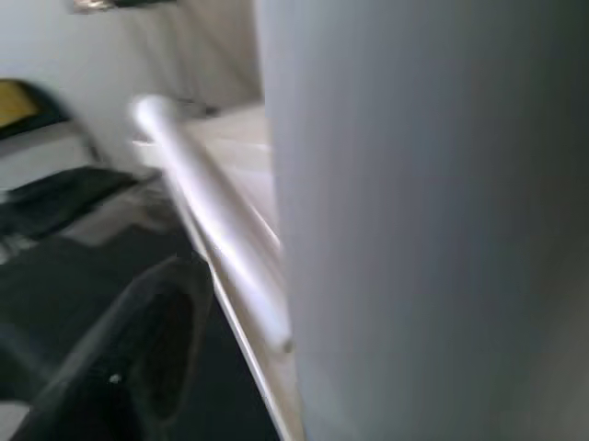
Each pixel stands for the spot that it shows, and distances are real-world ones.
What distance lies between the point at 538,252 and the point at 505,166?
0.67 inches

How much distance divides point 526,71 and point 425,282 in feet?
0.18

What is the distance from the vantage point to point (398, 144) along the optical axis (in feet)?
0.34

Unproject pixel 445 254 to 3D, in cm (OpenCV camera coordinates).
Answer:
(3.0, 0.7, 7.4)

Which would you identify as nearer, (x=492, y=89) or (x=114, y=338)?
(x=114, y=338)

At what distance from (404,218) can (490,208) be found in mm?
19

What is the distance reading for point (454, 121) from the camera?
9.3 cm

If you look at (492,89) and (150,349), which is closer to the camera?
(150,349)

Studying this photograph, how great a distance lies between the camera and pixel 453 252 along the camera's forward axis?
0.240 ft

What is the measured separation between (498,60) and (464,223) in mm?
44

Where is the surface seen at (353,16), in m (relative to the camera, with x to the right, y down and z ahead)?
(0.016, -0.055, 0.101)

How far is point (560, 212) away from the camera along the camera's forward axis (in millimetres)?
64

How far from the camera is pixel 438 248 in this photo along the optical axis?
7.4 cm

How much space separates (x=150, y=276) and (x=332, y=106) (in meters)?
0.07

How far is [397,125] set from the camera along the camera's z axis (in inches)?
3.98

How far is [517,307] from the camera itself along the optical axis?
0.07 m

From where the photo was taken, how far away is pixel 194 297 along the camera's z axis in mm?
84

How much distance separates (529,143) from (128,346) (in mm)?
96

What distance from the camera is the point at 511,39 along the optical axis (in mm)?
84

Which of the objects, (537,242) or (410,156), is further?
(410,156)

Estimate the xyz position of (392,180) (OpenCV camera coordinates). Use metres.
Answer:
(0.020, -0.007, 0.075)
